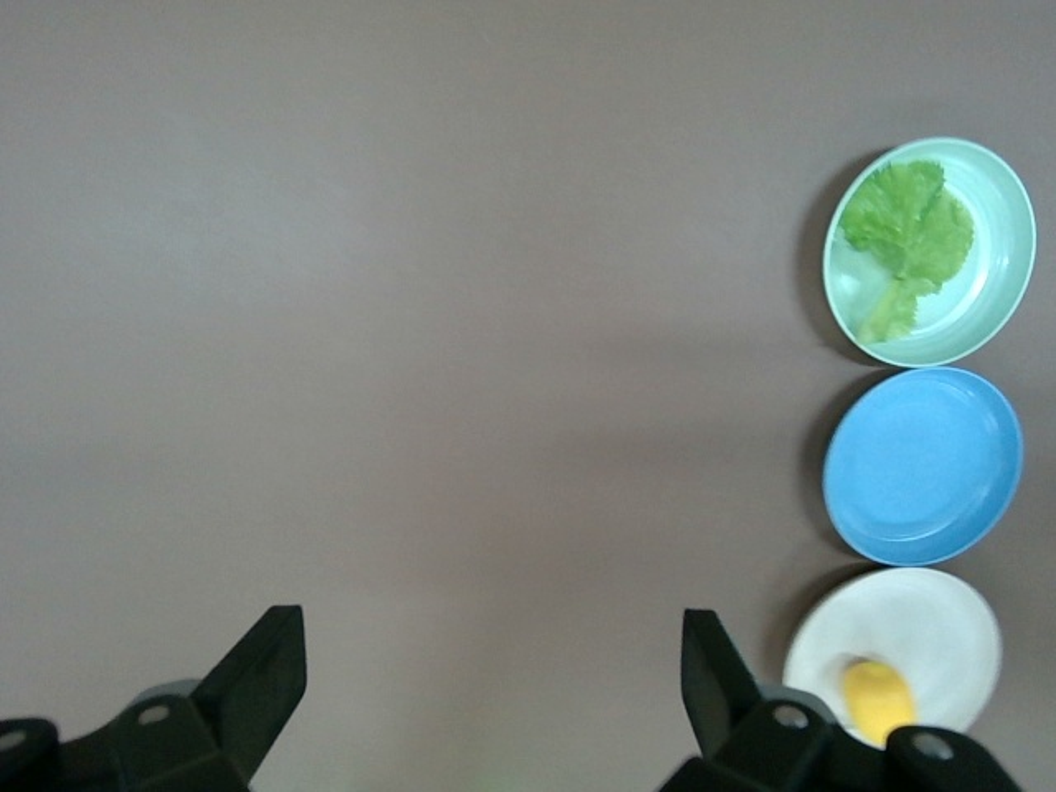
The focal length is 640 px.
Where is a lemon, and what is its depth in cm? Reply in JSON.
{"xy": [875, 698], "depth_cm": 62.5}
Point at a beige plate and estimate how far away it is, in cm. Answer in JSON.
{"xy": [949, 627], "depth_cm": 65.7}
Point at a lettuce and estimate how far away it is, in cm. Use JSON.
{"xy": [906, 240], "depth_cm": 56.8}
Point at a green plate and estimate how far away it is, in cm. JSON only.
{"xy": [1002, 266], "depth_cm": 58.3}
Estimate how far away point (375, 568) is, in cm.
60.1
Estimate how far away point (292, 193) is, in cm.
53.0
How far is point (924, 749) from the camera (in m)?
0.093
